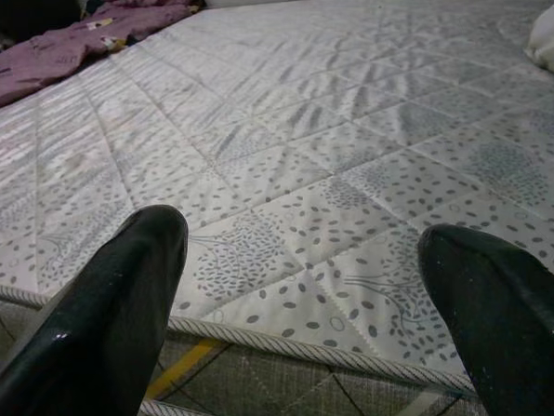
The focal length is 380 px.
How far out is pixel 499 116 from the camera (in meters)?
0.451

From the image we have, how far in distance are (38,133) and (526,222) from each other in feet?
2.202

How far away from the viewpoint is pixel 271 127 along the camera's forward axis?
49.8cm

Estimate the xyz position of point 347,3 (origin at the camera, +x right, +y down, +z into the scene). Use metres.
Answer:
(0.213, -0.622, 1.140)

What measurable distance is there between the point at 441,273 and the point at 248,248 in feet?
0.767

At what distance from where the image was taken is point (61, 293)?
0.064 metres

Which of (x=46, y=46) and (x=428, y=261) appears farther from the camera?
(x=46, y=46)

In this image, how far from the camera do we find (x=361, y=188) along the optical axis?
363mm

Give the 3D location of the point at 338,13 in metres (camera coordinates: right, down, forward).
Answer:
(0.170, -0.535, 1.032)

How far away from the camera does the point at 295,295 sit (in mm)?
268

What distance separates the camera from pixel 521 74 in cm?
54.5

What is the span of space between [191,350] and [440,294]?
0.208 meters

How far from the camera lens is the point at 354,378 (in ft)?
0.737

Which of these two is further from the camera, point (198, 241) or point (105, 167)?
point (105, 167)

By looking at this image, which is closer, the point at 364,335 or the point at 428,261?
the point at 428,261

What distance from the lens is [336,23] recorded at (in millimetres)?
945

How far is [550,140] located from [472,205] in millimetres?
156
